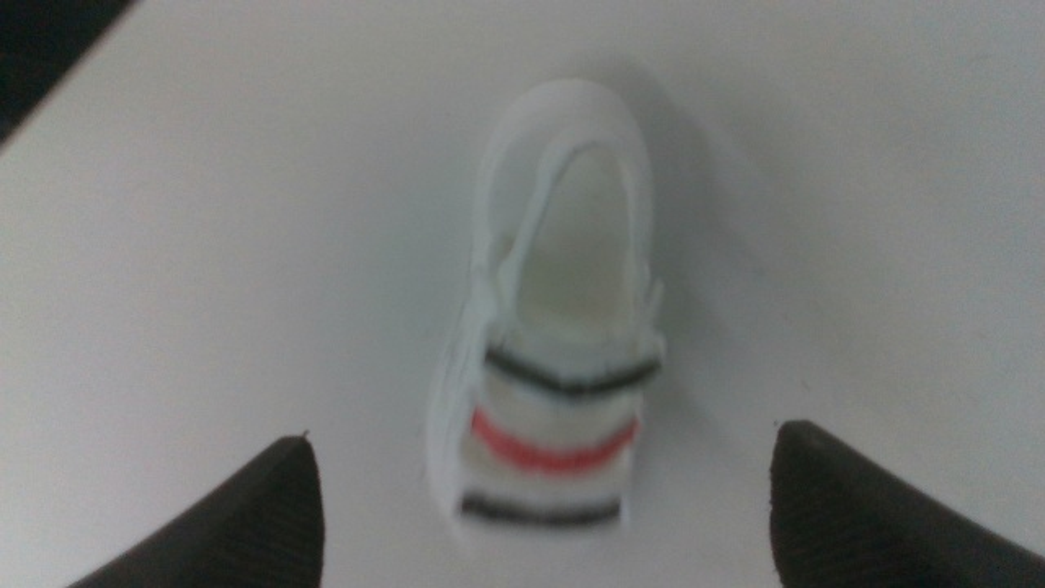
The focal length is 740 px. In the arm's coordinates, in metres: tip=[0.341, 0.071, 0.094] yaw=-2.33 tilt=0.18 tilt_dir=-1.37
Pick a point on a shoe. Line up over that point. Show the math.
Shoe: pixel (547, 368)
Spot straight below the gripper: (523, 378)
Error right in the picture ≈ 0.006 m
Error up in the picture ≈ 0.001 m
Picture right, in the arm's axes = (cos(yaw), sin(yaw)) = (cos(-2.33), sin(-2.33)) = (-0.688, -0.725)
Picture up, in the arm's axes = (-sin(yaw), cos(yaw)) = (0.725, -0.688)
Move = error right × picture right + error up × picture up = 0.006 × (-0.688, -0.725) + 0.001 × (0.725, -0.688) = (-0.003, -0.005) m
Target = tip + move = (0.341, 0.071) + (-0.003, -0.005) = (0.338, 0.066) m
Length of the move = √((-0.003)² + (-0.005)²) = 0.006 m
Lined up to begin with (within 0.02 m)? 0.006 < 0.02, so yes
